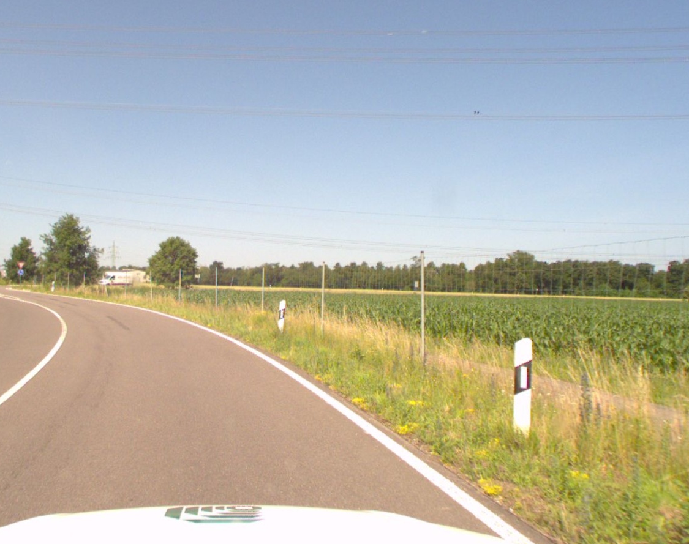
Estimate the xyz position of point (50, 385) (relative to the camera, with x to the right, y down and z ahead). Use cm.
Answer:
(-448, 172, 831)

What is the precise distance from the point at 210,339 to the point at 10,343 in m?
5.30

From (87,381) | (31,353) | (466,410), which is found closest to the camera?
(466,410)

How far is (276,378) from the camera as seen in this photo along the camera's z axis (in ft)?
30.1

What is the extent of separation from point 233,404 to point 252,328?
8464 millimetres

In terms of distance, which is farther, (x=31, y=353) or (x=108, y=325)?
(x=108, y=325)

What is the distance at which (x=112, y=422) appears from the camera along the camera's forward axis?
617cm

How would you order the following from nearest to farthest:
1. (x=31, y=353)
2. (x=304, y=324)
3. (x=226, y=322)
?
1. (x=31, y=353)
2. (x=304, y=324)
3. (x=226, y=322)

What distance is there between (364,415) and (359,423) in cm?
40

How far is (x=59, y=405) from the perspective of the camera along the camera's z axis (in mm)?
6879

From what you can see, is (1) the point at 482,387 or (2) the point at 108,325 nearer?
(1) the point at 482,387

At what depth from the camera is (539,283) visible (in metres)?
6.77

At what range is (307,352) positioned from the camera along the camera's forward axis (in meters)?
10.7

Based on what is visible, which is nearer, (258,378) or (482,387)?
(482,387)

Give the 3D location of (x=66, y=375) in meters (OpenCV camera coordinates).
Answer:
(-4.69, 1.74, 9.25)

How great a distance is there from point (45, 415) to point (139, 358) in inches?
200

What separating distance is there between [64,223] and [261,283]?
53406 millimetres

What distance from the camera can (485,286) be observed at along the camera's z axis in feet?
25.6

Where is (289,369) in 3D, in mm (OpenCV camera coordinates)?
(-984, 1639, 10070)

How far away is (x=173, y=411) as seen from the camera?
6801 mm

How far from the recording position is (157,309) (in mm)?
26905

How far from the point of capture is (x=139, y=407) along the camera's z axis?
6980 millimetres

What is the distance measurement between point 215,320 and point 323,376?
10.1 m
